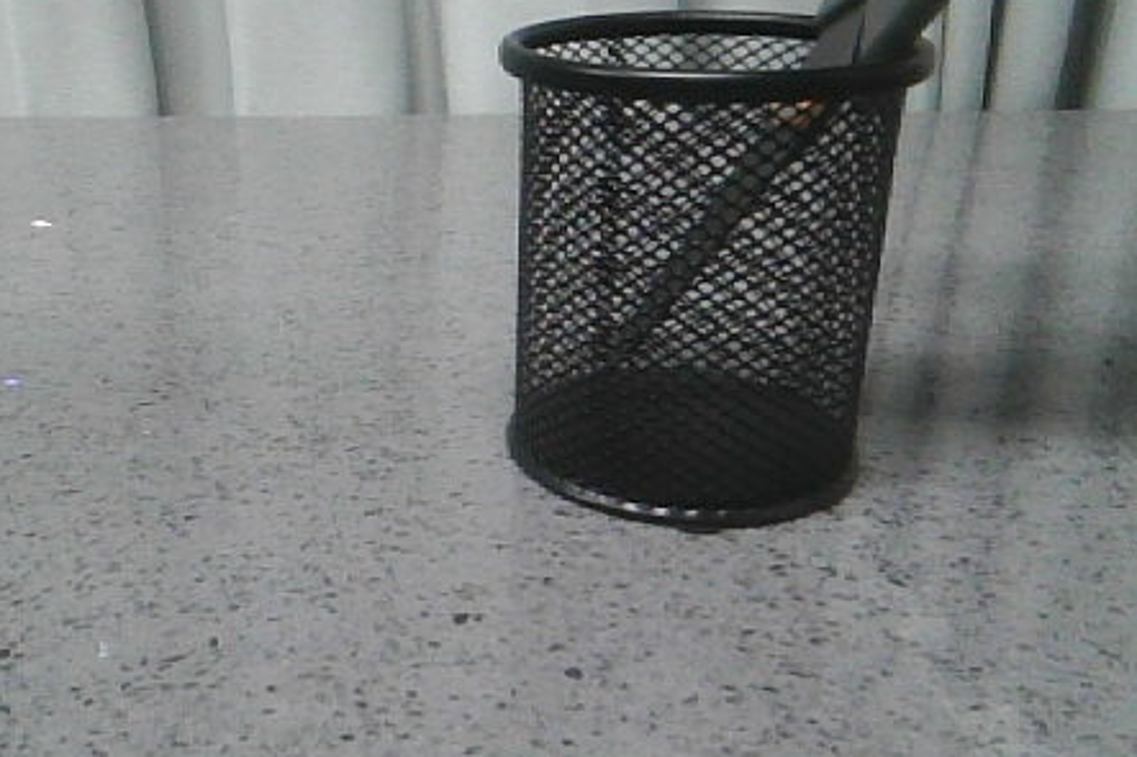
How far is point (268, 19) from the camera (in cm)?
65.1
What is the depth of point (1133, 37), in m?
0.669
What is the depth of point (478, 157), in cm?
68.4
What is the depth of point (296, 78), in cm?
66.5
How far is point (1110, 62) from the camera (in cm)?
68.4
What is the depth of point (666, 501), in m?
0.269
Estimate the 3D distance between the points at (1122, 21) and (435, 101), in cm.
36.9
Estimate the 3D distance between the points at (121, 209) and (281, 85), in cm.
11.0
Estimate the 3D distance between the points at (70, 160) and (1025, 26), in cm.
51.9
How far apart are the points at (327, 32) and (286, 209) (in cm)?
9.6
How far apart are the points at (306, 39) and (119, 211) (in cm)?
13.8
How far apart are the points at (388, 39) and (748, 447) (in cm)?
46.2
